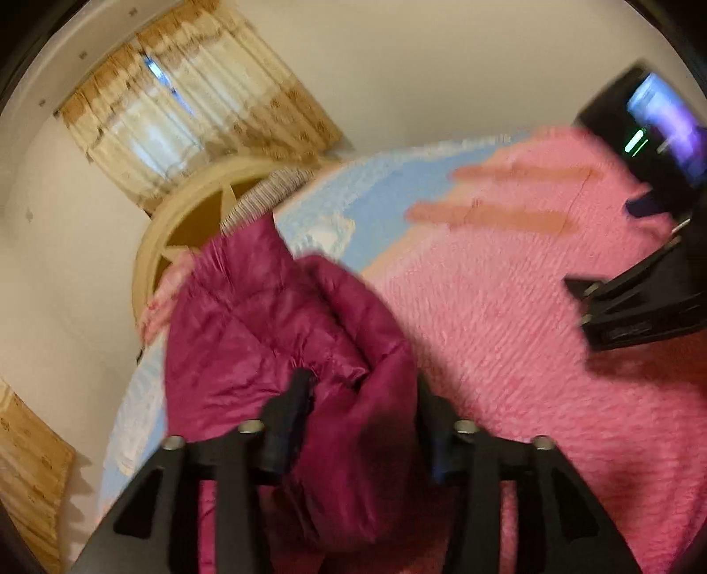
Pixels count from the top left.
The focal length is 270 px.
Measured from the camera, point (157, 198) is 1.366 m away.
Of point (567, 364) and the curtain at pixel (176, 115), the more remote from the camera is the curtain at pixel (176, 115).
Point (312, 85) is more remote from the camera than point (428, 406) by 1.369 m.
Point (282, 130) and the curtain at pixel (176, 115) sit about 0.776 m from each other.
From the camera's viewpoint, the farther of point (282, 130) and point (516, 452) is point (282, 130).
The estimated depth of point (261, 465) from the camera is 0.064 m.
